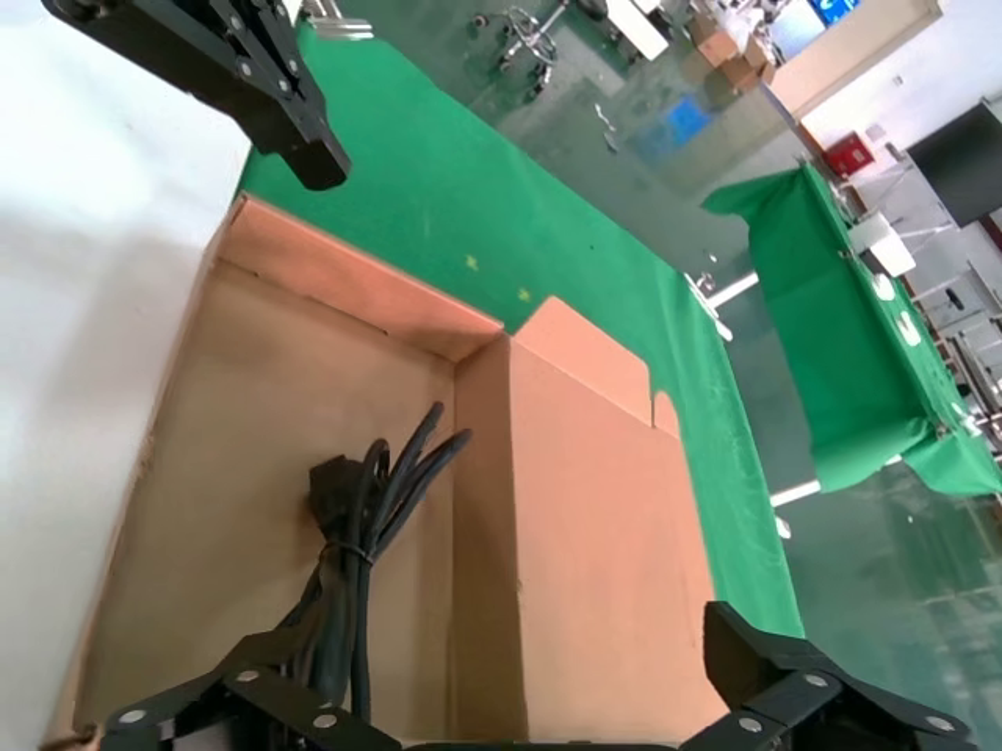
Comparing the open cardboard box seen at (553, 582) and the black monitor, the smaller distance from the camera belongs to the open cardboard box.
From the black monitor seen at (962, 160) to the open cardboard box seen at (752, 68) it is 2093 mm.
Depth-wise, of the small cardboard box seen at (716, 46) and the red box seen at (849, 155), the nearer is the small cardboard box.
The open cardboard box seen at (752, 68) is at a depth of 5393 mm.
